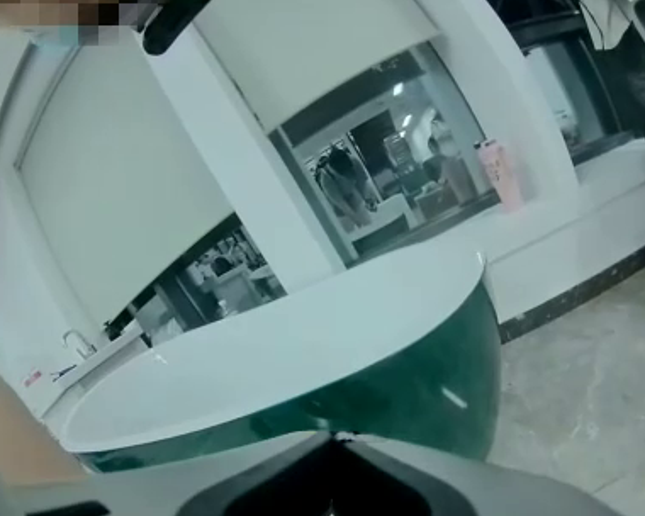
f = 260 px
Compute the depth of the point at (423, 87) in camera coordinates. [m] ~1.04 metres
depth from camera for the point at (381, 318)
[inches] ~31 inches
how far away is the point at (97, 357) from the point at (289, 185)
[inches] ~42 inches
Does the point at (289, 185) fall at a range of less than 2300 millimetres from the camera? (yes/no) yes
